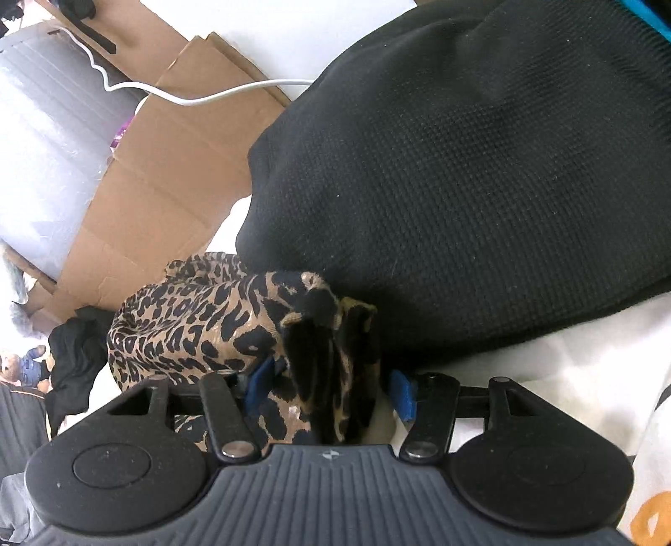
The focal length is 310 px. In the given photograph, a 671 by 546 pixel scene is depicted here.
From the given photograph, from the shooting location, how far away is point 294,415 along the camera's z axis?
14.6 cm

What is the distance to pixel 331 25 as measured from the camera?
0.254m

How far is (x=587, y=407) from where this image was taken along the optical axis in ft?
0.269

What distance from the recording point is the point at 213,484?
0.046 metres

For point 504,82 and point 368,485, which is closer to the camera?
point 368,485

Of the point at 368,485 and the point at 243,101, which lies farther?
the point at 243,101

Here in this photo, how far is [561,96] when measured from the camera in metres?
0.082

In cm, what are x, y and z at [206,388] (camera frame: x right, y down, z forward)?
(-3.6, 2.8, 8.0)

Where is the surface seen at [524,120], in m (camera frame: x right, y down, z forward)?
(0.071, -0.064, 0.092)

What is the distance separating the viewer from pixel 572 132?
0.080 metres

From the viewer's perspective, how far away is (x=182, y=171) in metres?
0.383

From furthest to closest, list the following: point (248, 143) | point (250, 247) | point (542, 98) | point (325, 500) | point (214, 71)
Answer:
point (248, 143)
point (214, 71)
point (250, 247)
point (542, 98)
point (325, 500)

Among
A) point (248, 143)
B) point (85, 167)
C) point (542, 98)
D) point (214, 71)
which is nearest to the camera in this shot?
point (542, 98)

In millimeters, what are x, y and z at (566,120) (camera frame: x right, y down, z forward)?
(86, -63, 81)

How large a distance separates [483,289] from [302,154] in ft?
0.367

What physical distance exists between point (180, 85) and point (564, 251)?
393 mm

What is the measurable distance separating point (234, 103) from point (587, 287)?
0.377 meters

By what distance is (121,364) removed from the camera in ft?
1.008

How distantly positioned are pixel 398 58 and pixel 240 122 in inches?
10.19

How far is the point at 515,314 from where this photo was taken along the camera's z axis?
0.306 ft

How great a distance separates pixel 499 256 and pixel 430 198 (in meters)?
0.034

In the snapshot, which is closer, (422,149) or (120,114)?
(422,149)

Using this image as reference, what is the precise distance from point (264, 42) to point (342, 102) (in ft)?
0.708
